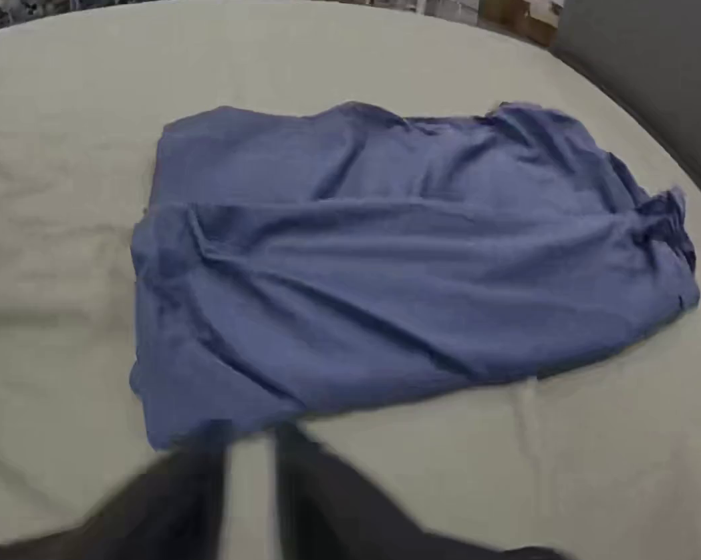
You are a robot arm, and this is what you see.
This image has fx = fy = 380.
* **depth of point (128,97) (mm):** 393
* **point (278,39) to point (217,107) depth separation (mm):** 236
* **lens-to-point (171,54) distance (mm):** 509
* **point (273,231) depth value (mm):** 274
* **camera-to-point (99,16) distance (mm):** 717
